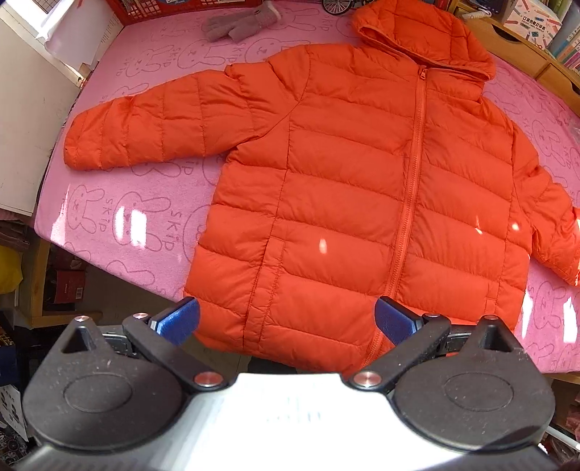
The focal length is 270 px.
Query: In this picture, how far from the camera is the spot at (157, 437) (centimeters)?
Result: About 3.8 cm.
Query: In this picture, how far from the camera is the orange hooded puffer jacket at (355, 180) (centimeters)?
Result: About 30.4 cm.
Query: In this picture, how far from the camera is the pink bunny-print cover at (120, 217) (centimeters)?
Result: About 34.5 cm.
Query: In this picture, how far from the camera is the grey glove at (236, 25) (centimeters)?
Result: About 36.0 cm.
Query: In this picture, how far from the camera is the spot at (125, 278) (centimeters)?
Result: About 33.6 cm.
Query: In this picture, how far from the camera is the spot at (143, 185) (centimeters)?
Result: About 34.9 cm.
